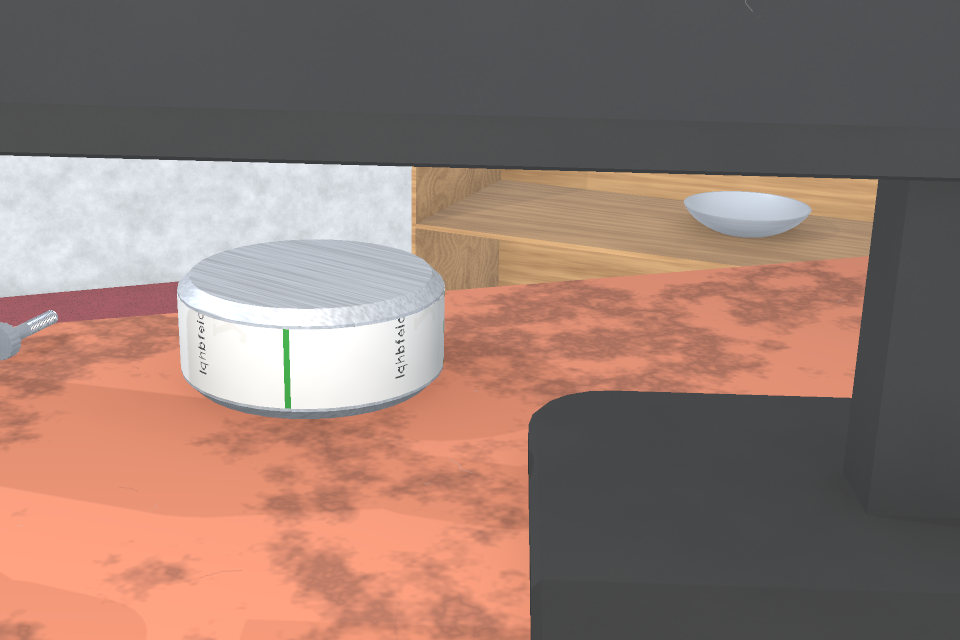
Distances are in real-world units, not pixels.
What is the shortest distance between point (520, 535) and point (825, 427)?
101mm

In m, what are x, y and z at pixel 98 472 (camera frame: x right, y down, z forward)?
(-0.104, 0.042, 0.359)

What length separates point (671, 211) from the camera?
5.407ft

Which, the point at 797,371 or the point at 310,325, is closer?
the point at 310,325

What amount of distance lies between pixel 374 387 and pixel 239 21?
0.476ft

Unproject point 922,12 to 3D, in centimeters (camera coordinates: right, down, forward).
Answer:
(9.2, -6.4, 27.5)

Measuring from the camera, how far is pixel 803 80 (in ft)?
0.92

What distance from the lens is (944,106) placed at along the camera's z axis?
0.28 metres

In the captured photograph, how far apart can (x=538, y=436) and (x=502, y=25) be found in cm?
12.8

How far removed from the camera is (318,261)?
432 millimetres

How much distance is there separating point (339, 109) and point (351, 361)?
0.395 feet

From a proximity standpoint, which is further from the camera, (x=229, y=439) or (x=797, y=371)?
(x=797, y=371)

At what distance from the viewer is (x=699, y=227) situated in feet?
5.17

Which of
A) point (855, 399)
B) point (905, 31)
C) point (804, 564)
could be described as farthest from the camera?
point (855, 399)

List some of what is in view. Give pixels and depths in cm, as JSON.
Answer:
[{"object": "bolt", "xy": [22, 332], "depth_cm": 44.4}]

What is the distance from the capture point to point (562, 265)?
1.80 meters

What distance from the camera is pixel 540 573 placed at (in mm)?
293

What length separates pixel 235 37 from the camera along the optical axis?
280mm
